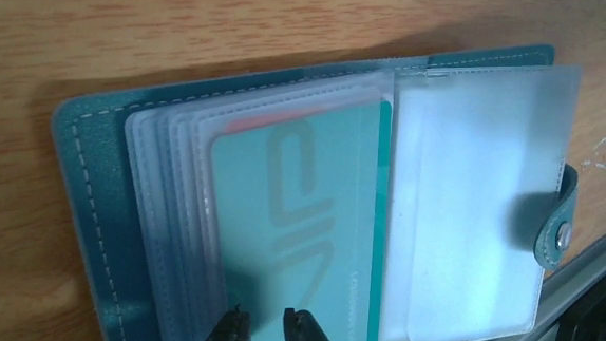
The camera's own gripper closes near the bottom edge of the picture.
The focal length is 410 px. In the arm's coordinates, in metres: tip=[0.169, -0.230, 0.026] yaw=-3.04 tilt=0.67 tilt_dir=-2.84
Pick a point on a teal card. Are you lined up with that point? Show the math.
Teal card: pixel (300, 203)
Spot straight below the gripper: (256, 323)
Error right in the picture ≈ 0.012 m
Error up in the picture ≈ 0.028 m
Picture right, in the arm's axes = (cos(yaw), sin(yaw)) = (cos(-3.04), sin(-3.04)) = (-0.995, -0.101)
Picture up, in the arm's axes = (-sin(yaw), cos(yaw)) = (0.101, -0.995)
Move = error right * picture right + error up * picture up = 0.012 * (-0.995, -0.101) + 0.028 * (0.101, -0.995) = (-0.009, -0.029) m
Goal = tip + move = (0.169, -0.230) + (-0.009, -0.029) = (0.160, -0.259) m
Length of the move = sqrt((-0.009)^2 + (-0.029)^2) = 0.030 m
Lined up (within 0.02 m)? 0.030 >= 0.02, so no
